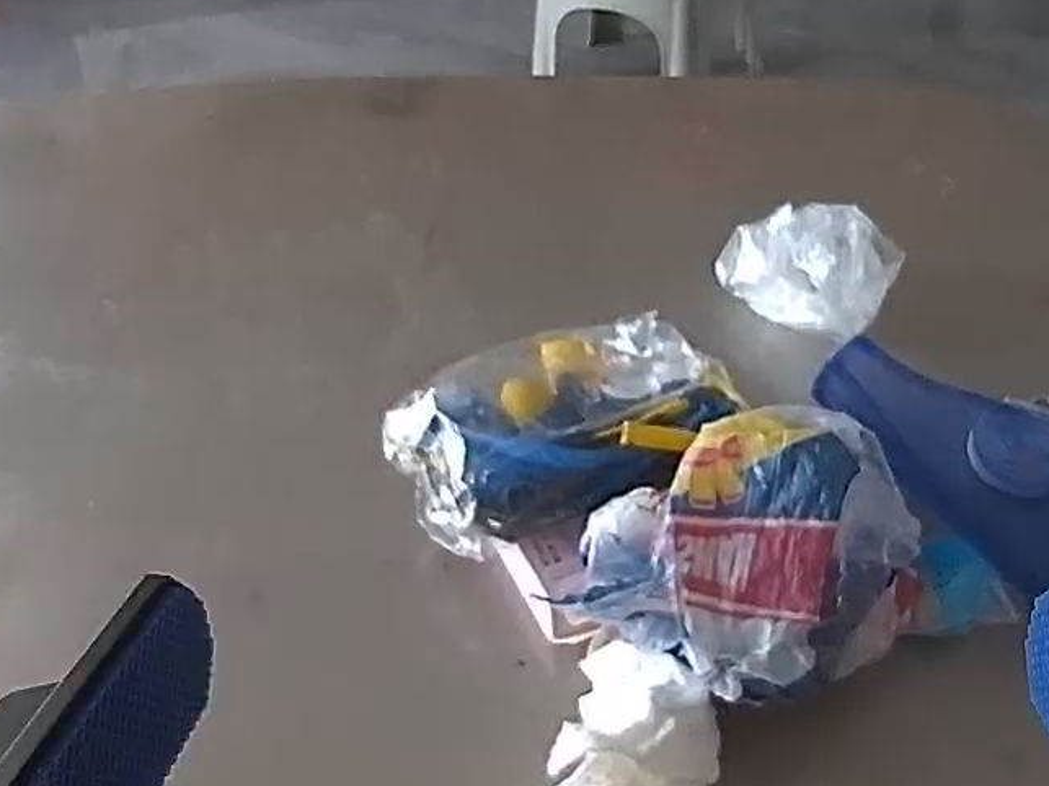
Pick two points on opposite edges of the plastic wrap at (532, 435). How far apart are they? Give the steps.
Physical span ≈ 12.8 cm
Opposite edges: (415, 491), (702, 355)
Apparent span = √((702 - 415)² + (491 - 355)²) = 318 px
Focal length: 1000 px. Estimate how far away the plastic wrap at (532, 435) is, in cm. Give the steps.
Distance from the camera = focal length · physical span / apparent span = 1000 · 12.8 / 318 = 40.3 cm
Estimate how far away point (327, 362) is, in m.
0.501
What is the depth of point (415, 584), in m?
0.393
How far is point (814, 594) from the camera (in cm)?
31.3
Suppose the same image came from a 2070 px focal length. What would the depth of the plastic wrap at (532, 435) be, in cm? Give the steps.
Distance from the camera = focal length · physical span / apparent span = 2070 · 12.8 / 318 = 83.3 cm
